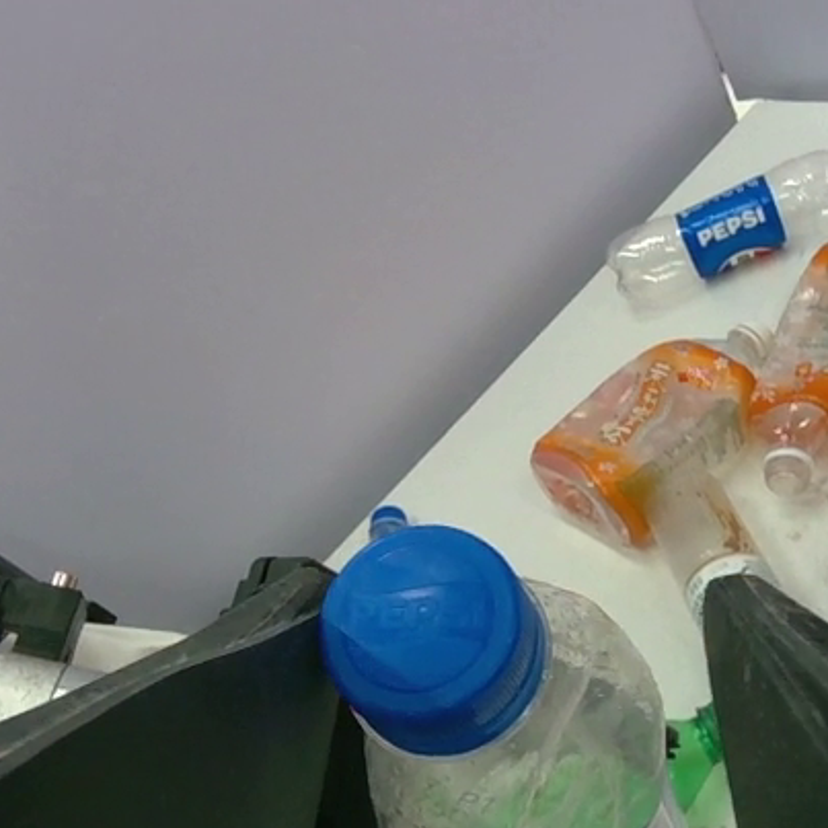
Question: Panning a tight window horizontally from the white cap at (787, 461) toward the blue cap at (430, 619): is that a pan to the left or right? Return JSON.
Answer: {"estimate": "left"}

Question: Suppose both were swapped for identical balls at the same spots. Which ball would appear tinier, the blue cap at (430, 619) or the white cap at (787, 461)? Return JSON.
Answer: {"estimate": "the white cap"}

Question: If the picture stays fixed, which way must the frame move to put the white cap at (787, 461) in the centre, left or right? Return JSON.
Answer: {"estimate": "right"}

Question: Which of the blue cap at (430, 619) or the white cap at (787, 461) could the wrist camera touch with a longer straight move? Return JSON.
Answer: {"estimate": "the white cap"}

